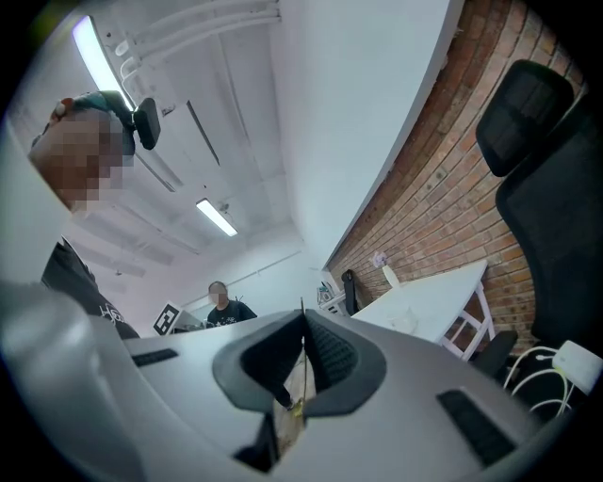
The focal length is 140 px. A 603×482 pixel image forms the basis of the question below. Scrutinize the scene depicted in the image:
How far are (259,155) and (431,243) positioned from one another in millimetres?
2425

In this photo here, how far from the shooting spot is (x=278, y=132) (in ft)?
5.919

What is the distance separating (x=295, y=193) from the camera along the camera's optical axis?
99.13 inches

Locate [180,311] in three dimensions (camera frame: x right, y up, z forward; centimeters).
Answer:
(-20.0, -11.5, 17.6)

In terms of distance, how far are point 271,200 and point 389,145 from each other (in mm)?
2827

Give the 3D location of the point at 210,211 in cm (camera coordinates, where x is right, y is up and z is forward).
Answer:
(-152.6, 49.7, 209.3)

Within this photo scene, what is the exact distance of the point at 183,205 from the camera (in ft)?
7.132

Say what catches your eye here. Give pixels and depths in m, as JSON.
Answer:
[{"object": "cup", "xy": [404, 320], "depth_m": 0.416}]

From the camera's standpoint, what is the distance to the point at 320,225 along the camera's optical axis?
201.6 centimetres

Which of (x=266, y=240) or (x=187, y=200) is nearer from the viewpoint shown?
(x=187, y=200)

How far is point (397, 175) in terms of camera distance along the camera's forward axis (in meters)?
0.730

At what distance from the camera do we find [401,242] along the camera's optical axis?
3.043 feet

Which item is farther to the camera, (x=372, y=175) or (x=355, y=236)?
(x=355, y=236)

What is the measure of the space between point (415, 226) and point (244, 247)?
3818 millimetres

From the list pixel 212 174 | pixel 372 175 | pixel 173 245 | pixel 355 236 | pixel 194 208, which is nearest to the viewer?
pixel 372 175

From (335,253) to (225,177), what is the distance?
2.289 meters

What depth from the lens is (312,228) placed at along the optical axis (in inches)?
97.68

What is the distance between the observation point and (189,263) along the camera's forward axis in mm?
3582
